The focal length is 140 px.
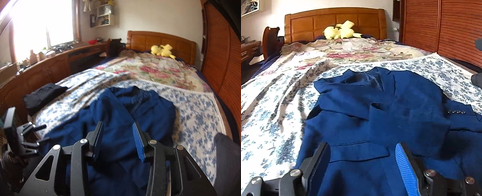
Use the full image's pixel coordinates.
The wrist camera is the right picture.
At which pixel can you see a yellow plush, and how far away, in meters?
[337,32], 1.612 meters

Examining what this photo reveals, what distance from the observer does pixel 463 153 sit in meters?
0.199

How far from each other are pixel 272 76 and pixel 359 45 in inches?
41.02

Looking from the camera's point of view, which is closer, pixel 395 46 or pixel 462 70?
pixel 462 70

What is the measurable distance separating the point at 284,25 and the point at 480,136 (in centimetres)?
216.5

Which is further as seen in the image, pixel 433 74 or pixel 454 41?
pixel 454 41

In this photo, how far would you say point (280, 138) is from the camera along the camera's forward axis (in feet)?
0.895

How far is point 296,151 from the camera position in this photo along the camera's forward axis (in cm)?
23.4

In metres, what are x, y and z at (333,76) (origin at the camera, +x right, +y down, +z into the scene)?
(-0.118, -0.093, 0.599)

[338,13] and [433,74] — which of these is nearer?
[433,74]

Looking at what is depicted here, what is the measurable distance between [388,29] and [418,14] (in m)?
0.780

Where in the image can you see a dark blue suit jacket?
(388,117)

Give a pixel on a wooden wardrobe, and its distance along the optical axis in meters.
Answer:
(457, 6), 0.759 meters

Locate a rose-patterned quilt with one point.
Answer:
(354,50)

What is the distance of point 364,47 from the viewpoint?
1442 mm

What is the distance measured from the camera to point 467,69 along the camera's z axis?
67.1cm

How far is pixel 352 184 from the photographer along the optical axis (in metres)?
0.166

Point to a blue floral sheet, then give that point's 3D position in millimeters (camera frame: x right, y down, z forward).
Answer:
(262, 121), at (-282, 61, 324)

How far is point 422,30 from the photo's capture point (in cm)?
130.7

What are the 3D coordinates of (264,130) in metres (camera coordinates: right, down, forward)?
(-0.248, 0.078, 0.290)

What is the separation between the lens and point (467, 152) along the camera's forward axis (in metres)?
0.198

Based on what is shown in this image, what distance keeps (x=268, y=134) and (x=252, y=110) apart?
0.605 ft
